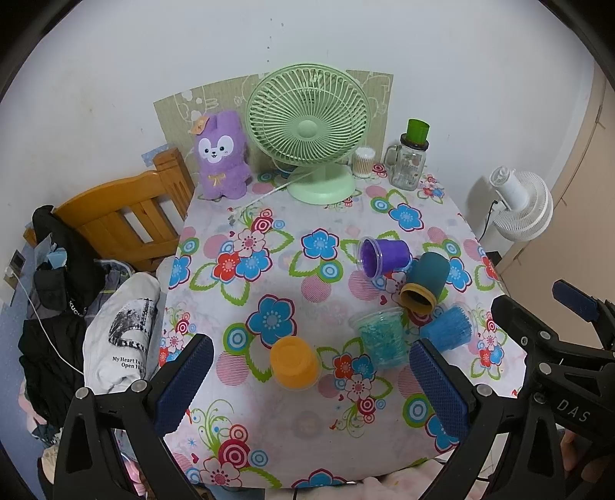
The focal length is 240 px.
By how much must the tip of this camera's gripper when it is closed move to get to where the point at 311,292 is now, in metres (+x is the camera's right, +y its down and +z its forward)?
(0.004, 0.008, 0.288)

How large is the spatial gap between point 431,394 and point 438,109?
73.6cm

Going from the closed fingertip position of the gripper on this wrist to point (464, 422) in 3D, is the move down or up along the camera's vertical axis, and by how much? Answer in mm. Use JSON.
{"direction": "down", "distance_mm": 18}

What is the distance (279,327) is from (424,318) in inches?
10.03

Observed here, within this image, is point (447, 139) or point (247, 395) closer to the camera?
point (247, 395)

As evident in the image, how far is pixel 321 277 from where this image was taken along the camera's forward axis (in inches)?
17.08

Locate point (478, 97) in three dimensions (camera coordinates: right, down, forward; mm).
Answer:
(520, -525, 441)

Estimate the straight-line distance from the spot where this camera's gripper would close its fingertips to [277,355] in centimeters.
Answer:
17.3

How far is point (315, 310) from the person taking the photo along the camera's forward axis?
398 millimetres

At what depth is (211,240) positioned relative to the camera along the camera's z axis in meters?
0.495

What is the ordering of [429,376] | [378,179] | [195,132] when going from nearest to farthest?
[429,376], [195,132], [378,179]

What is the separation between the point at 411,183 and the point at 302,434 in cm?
59.7

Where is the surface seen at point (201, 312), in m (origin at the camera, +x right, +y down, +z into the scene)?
(-0.199, 0.083, 0.399)

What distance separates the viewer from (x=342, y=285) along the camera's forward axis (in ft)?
1.390

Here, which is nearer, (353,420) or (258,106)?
(353,420)

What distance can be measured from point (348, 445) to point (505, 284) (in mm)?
1578

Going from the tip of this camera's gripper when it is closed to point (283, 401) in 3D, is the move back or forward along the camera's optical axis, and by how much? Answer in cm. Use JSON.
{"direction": "forward", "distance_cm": 18.5}

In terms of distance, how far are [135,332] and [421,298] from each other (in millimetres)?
650

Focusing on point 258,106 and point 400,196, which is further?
point 400,196

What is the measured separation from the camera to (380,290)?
16.31 inches

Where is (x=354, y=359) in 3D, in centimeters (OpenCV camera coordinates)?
(7.0, 14.3, 35.0)

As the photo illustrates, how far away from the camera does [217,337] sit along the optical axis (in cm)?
37.3

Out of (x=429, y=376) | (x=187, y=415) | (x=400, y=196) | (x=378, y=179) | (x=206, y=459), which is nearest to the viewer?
(x=429, y=376)

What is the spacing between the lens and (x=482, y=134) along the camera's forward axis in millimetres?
551

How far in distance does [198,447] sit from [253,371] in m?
0.168

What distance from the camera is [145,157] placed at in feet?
1.635

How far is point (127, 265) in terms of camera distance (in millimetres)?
755
